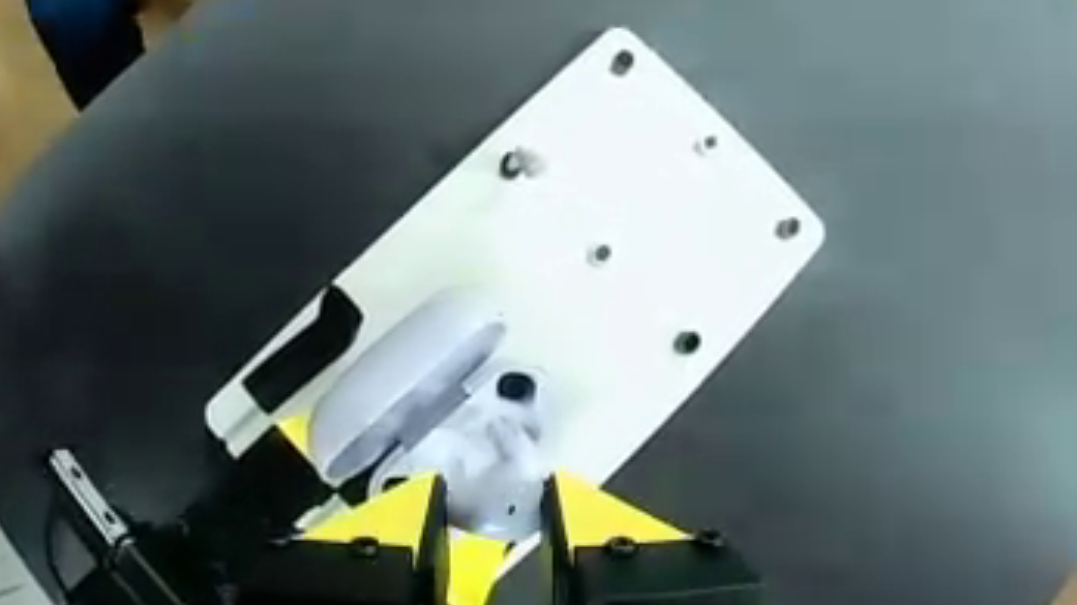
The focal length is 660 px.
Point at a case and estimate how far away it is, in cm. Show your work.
Location: (417, 386)
Endpoints: (367, 348), (436, 423)
Apparent size = sqrt((436 - 367)**2 + (423 - 348)**2) = 102 px
Physical size ~ 2.1 cm
Depth = focal length * physical size / apparent size = 660 * 2.1 / 102 = 13.6 cm
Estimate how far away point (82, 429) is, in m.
0.299
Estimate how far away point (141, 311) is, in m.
0.311
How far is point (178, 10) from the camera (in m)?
1.142
